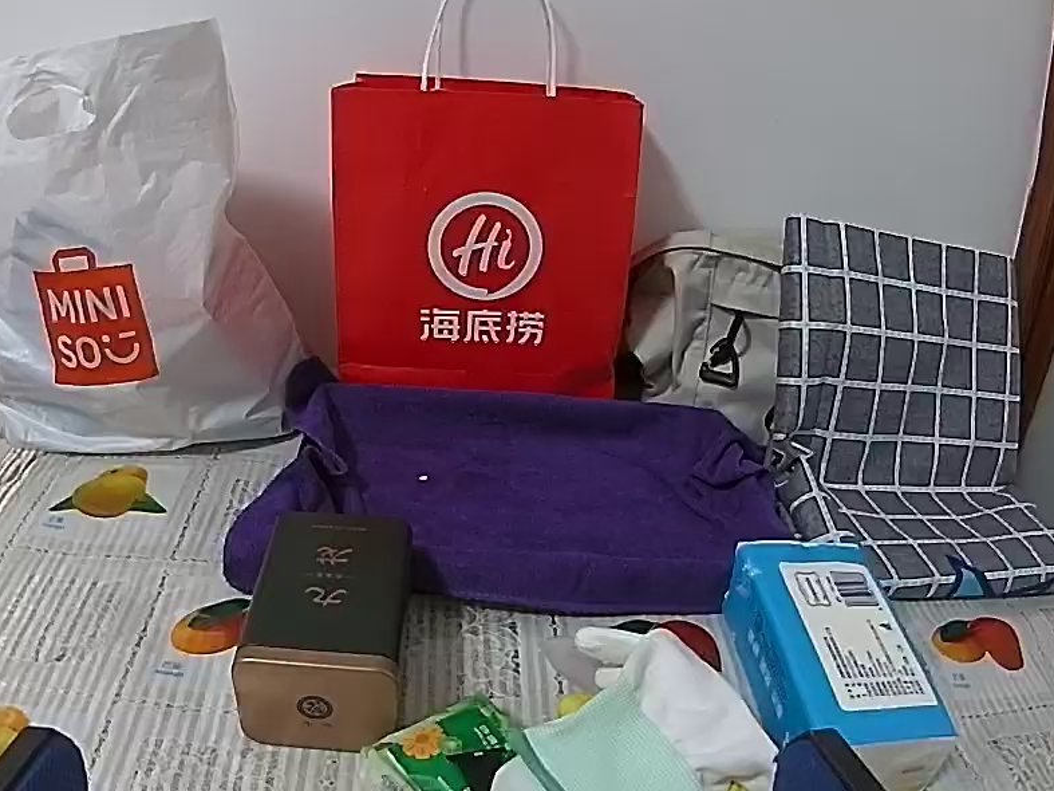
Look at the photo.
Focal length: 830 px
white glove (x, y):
(x=695, y=689)
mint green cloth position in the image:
(x=615, y=770)
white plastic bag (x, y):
(x=113, y=294)
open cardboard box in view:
false
